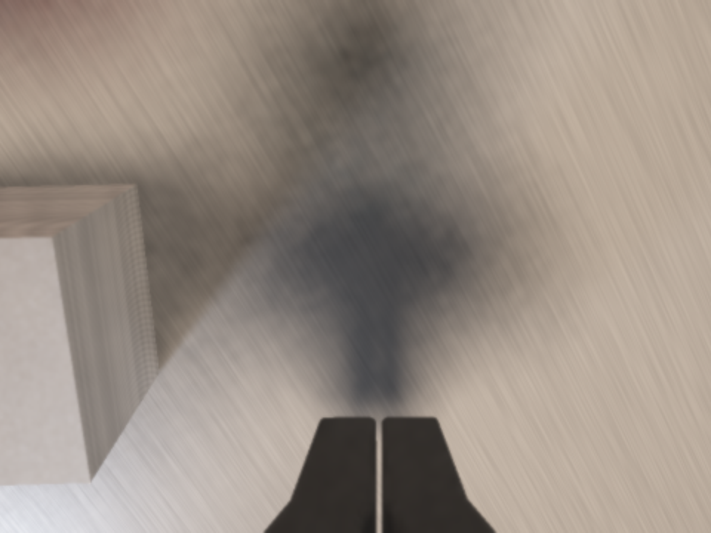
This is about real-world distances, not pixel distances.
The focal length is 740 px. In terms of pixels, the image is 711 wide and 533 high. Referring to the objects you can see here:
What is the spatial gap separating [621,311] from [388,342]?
0.04 meters

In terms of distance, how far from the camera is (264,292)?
0.380 ft

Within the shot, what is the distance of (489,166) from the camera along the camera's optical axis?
110mm

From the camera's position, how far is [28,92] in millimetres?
108

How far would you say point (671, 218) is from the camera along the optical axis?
111mm

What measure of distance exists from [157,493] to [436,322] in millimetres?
56

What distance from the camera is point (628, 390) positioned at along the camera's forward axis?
0.394 ft

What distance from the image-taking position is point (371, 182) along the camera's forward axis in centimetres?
11.1

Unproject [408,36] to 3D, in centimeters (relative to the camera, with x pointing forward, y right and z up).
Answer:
(10.4, 0.7, 3.3)

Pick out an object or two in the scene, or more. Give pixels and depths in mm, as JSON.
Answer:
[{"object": "cube", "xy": [28, 332], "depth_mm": 85}]

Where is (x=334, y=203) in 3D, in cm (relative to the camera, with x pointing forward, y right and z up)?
(11.2, -0.3, 0.9)

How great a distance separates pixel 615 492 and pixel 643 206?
51 mm

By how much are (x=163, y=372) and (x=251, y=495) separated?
2.6cm

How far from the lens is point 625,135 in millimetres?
108

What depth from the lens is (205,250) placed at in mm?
114
